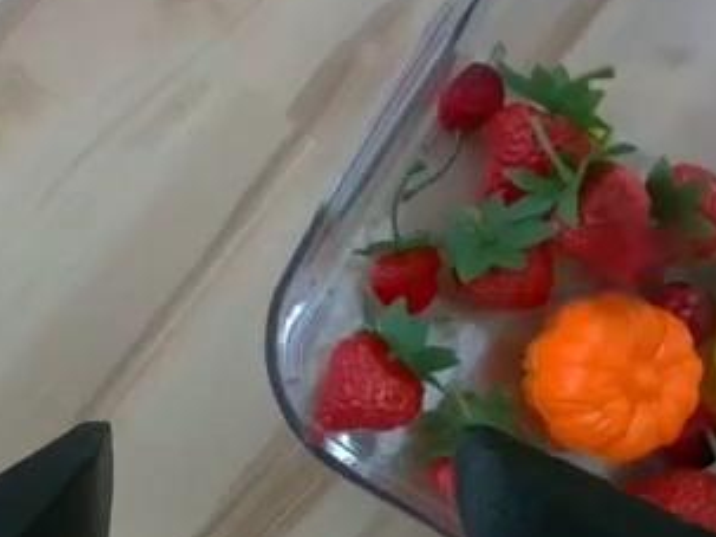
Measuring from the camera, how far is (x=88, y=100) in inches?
10.52

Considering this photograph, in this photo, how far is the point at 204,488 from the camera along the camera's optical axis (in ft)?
0.824

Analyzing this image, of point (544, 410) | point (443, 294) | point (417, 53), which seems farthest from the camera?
point (417, 53)

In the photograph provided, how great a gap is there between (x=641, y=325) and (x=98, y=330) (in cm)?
17.3

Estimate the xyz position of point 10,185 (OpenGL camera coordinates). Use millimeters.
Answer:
(-123, 30, -257)

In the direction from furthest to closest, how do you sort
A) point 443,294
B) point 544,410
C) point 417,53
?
point 417,53 > point 443,294 > point 544,410

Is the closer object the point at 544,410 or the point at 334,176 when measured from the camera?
the point at 544,410

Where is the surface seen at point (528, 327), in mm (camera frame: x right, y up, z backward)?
(56, -21, -276)

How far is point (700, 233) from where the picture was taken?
263 millimetres

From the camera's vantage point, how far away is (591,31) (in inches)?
12.07

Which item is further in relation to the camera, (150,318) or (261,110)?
(261,110)

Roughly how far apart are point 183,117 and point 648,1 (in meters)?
0.178

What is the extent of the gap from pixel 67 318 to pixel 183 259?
0.149 ft

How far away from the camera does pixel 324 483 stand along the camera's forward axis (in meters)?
0.259

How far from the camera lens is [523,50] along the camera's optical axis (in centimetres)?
30.0

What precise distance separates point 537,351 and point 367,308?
54mm

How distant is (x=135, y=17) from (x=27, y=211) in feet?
0.268

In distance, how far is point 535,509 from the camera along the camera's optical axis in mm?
87

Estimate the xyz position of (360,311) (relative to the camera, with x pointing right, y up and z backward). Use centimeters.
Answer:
(0.0, -1.5, -27.1)

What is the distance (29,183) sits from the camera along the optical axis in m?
0.258

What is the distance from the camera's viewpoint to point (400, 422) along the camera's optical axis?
0.241m

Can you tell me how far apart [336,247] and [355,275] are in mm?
12
